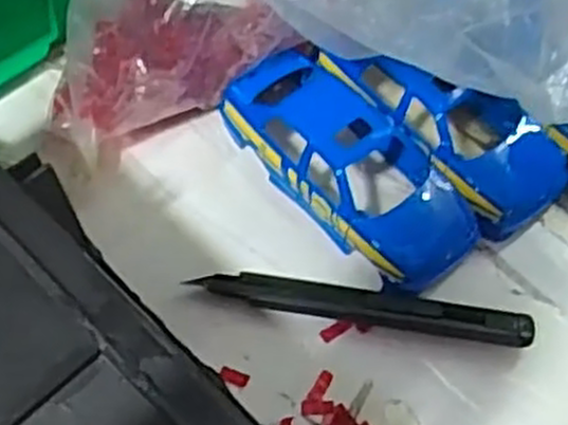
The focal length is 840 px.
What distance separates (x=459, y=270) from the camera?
0.369 meters

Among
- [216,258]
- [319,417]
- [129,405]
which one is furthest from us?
[216,258]

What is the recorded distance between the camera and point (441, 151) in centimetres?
37.6

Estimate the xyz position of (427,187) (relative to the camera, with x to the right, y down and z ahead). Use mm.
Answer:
(64, -11, 373)

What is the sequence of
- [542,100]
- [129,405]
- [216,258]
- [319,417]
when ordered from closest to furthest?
[129,405], [542,100], [319,417], [216,258]

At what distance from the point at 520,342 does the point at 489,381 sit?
2.1 cm

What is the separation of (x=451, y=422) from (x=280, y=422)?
2.68 inches

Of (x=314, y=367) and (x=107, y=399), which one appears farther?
(x=314, y=367)

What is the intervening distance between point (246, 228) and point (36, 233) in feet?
0.401

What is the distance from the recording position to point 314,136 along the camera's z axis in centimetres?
36.2

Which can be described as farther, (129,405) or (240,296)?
(240,296)

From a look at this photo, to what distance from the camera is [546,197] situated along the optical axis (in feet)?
1.243

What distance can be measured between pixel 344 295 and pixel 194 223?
7.6 centimetres

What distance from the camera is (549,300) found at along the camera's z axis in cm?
36.4

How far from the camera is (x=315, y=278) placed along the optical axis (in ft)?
1.198

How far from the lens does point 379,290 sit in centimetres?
36.3

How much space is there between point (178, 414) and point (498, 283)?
17.9 cm

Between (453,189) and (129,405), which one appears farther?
(453,189)

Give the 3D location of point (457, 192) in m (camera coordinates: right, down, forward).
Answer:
(0.076, -0.009, 0.372)

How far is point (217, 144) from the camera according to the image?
0.411 m

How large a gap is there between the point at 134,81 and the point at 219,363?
126mm

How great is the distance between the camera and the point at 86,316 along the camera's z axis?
0.258 m

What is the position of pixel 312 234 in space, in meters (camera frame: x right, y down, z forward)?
(0.013, 0.010, 0.380)
